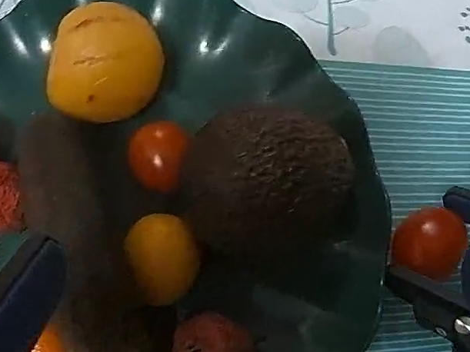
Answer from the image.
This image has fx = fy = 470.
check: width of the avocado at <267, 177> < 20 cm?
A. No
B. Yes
B
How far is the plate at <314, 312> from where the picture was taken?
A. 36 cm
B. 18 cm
B
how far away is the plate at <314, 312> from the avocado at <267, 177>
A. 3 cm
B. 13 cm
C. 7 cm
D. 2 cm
C
